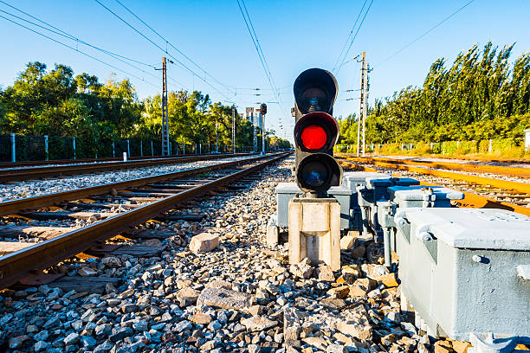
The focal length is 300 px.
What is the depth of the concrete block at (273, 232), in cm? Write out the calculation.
Edges: (272, 215), (272, 246)
Physical size: about 40.6 cm
Apparent size = 246 - 215 = 31 px
Depth = focal length * physical size / apparent size = 300 * 40.6 / 31 = 392.9 cm
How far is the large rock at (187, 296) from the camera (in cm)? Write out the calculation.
Edges: (175, 295), (199, 295)
Physical size: about 19.0 cm
Apparent size = 199 - 175 = 24 px
Depth = focal length * physical size / apparent size = 300 * 19.0 / 24 = 237.5 cm
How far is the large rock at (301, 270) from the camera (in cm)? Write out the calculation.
Edges: (289, 268), (314, 268)
Physical size: about 23.3 cm
Apparent size = 314 - 289 = 25 px
Depth = focal length * physical size / apparent size = 300 * 23.3 / 25 = 279.6 cm
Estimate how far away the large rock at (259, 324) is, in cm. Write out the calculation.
Edges: (242, 324), (277, 321)
Physical size: about 24.1 cm
Apparent size = sqrt((277 - 242)^2 + (324 - 321)^2) = 35 px
Depth = focal length * physical size / apparent size = 300 * 24.1 / 35 = 206.6 cm
